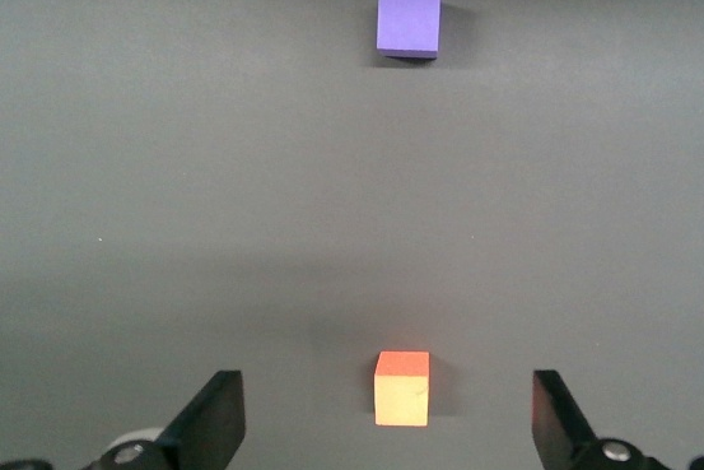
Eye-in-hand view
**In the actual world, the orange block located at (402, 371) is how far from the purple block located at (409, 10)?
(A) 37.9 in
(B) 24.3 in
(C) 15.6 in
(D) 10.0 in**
(C)

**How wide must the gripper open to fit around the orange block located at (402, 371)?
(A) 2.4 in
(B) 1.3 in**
(A)

